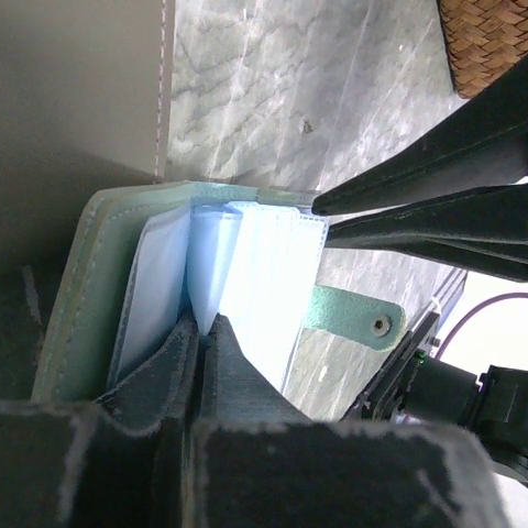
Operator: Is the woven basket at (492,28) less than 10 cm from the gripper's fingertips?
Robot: No
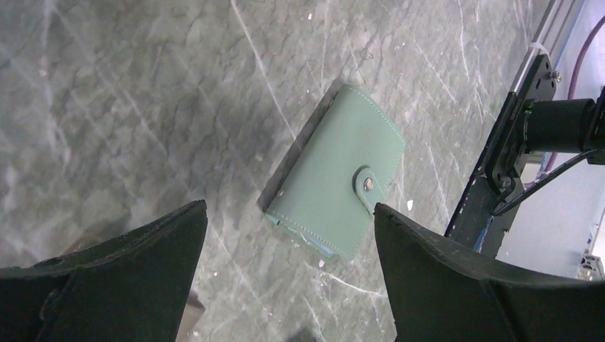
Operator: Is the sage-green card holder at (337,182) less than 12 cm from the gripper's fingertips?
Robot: Yes
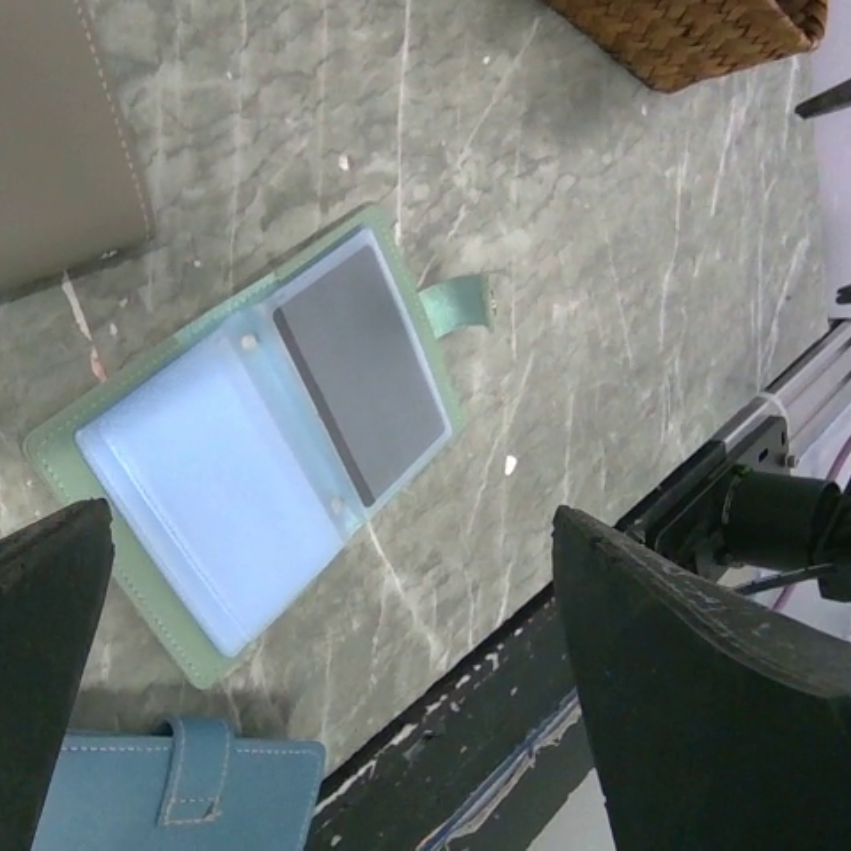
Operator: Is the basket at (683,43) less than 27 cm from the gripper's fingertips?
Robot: No
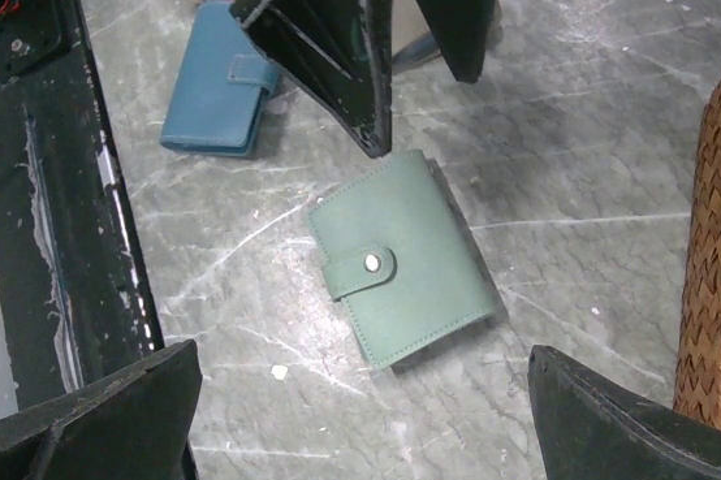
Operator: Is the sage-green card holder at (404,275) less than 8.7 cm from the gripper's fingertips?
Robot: No
